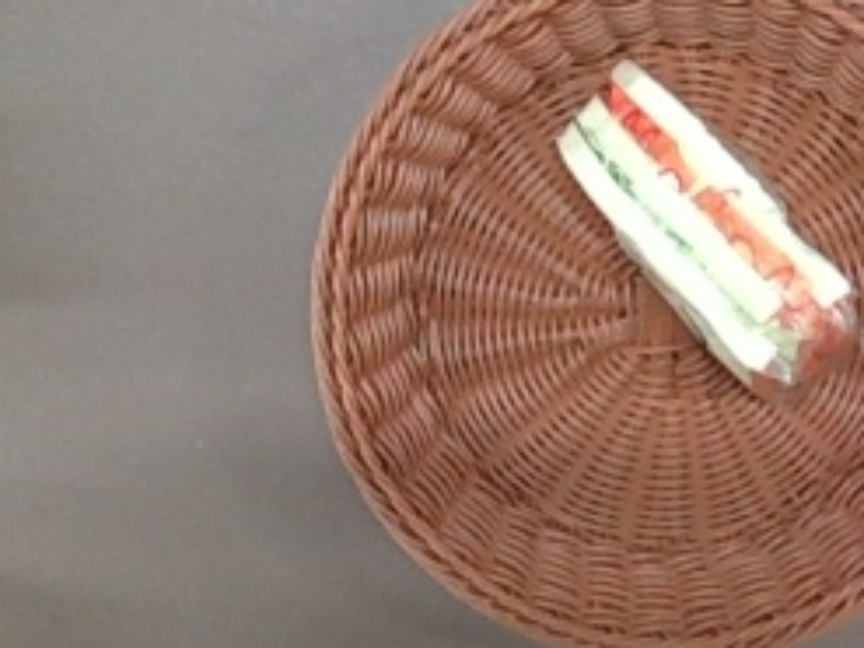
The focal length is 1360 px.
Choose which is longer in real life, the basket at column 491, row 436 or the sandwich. the basket
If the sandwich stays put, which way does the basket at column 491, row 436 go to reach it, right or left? right
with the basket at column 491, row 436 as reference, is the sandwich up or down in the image up
